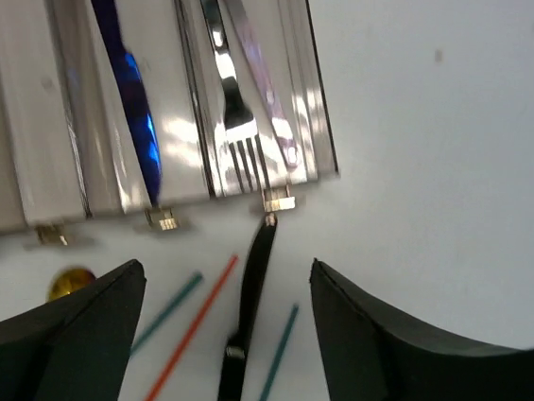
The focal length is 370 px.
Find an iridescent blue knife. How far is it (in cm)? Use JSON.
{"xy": [135, 105], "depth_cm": 28.1}
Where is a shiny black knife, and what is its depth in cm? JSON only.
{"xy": [238, 343], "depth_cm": 29.2}
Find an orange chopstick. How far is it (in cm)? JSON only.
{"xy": [163, 378], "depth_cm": 29.7}
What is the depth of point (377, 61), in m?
0.277
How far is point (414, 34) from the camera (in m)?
0.275
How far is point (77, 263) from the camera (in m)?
0.294
